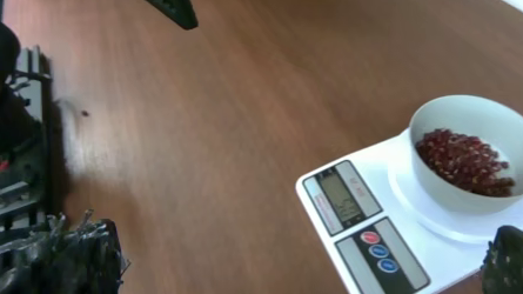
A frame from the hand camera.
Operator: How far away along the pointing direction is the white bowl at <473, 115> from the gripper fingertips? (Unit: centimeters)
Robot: Around 27.3 centimeters forward.
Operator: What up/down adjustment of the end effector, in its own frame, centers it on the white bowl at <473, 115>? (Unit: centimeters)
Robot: Move the gripper 10.0 centimeters down.
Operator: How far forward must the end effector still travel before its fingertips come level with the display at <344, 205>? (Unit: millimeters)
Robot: 225 millimeters from the fingertips.
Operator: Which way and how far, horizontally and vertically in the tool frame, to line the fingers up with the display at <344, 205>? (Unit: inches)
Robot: You'd move 1.3 inches right and 6.8 inches down.
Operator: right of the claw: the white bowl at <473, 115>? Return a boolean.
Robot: true
